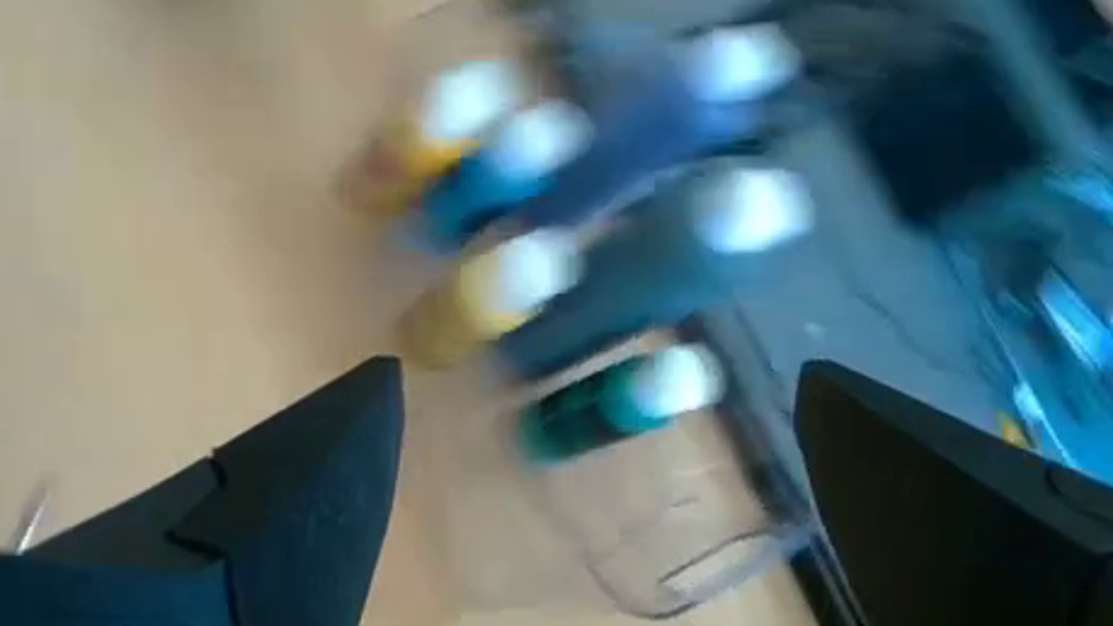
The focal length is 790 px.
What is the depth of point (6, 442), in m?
0.259
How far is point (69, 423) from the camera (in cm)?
27.2
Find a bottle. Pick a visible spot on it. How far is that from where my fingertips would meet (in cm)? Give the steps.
Where the fingertips would meet: pixel (611, 392), depth: about 10.9 cm
Bottle: pixel (697, 238), depth: about 30.7 cm
Forward = object depth - fingertip depth = 30.7 - 10.9 = 19.8 cm
Right of the fingertips: about 5.2 cm
Down from the fingertips: about -2.6 cm
Distance = sqrt(forward^2 + right^2 + down^2) = sqrt(19.8^2 + 5.2^2 + (-2.6)^2) = 20.6 cm
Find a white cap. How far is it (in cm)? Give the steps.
Pixel: (740, 59)
Opposite edges: (742, 27), (742, 100)
Apparent span = 100 - 27 = 73 px
Actual span: about 3.1 cm
Distance from the camera = focal length * actual span / apparent span = 790 * 3.1 / 73 = 33.5 cm
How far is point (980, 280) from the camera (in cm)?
263.0
